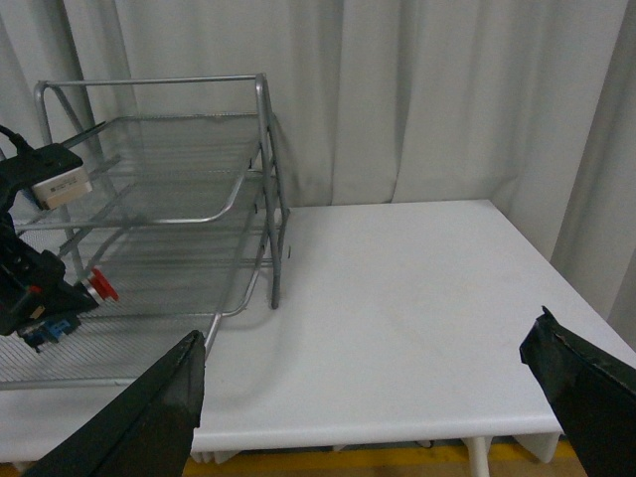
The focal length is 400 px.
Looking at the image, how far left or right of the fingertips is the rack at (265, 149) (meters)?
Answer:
Around 0.074 meters to the left.
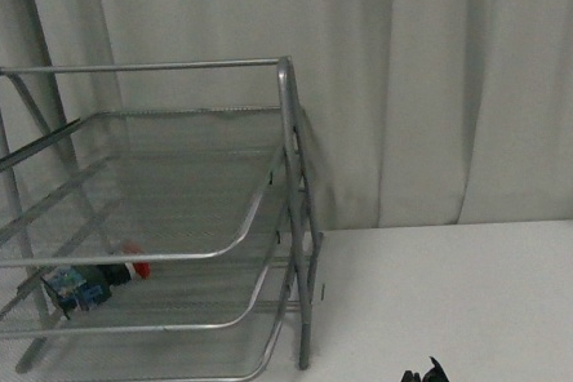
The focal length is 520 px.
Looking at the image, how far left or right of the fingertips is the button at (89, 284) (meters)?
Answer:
Around 0.237 meters to the left.
